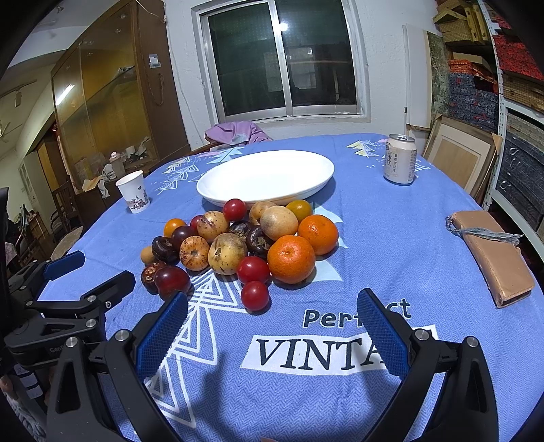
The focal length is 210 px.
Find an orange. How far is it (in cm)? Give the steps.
Pixel: (291, 257)
Endpoints: (267, 259), (315, 259)
Size in pixels = 315 - 267 = 48 px
True size: about 4.5 cm
Distance from the camera = focal length * true size / size in pixels = 210 * 4.5 / 48 = 19.7 cm
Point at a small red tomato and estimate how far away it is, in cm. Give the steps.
Pixel: (255, 296)
Endpoints: (251, 281), (258, 310)
Size in pixels = sqrt((258 - 251)^2 + (310 - 281)^2) = 30 px
True size: about 2.7 cm
Distance from the camera = focal length * true size / size in pixels = 210 * 2.7 / 30 = 18.9 cm
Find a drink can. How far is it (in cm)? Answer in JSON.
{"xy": [401, 151], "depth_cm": 30.5}
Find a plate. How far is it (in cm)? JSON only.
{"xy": [280, 177], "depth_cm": 41.0}
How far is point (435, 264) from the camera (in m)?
0.18
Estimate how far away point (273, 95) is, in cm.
133.1
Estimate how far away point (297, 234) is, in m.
0.23
